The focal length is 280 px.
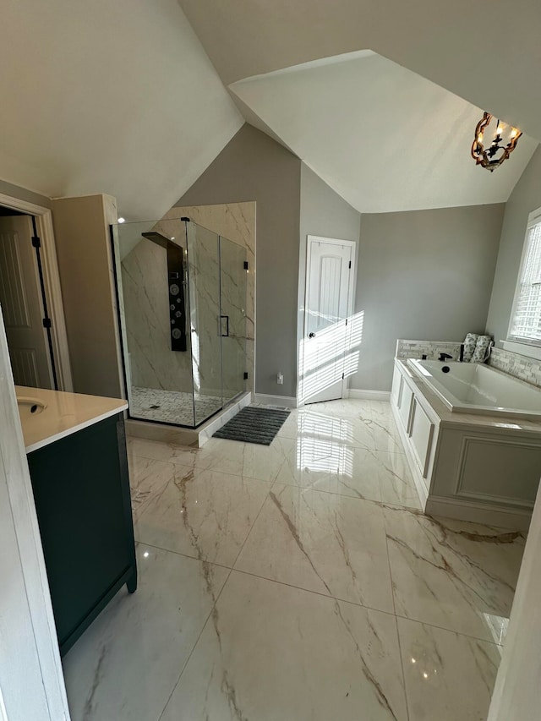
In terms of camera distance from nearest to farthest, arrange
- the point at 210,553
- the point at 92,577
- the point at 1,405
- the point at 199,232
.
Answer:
the point at 1,405, the point at 92,577, the point at 210,553, the point at 199,232

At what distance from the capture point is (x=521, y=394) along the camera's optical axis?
2.25 meters

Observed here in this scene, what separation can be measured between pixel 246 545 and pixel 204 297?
2501 mm

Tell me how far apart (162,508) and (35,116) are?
2.77 m

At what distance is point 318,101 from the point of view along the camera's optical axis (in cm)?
249

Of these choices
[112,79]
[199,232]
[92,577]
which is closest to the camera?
[92,577]

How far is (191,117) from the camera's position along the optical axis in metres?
2.66

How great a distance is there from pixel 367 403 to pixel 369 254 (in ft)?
6.43

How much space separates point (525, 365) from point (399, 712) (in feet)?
8.62

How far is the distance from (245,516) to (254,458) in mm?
668

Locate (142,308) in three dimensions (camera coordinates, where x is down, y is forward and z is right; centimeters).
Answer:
(-67, 364, -165)

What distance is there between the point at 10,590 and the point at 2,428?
0.38 m

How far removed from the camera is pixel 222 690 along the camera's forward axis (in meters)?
0.96

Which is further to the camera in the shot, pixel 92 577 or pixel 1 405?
pixel 92 577

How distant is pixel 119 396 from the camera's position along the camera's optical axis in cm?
282

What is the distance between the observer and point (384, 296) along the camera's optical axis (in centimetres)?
370

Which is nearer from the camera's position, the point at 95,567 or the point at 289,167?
the point at 95,567

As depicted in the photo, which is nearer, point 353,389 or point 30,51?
point 30,51

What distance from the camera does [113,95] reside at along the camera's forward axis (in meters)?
2.09

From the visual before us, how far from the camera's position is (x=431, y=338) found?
11.8ft

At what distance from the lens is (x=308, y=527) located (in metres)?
1.66

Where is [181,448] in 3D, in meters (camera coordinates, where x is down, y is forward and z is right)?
(0.79, 2.53, -0.80)

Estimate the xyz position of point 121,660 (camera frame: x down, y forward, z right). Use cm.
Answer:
(110, 104, -55)
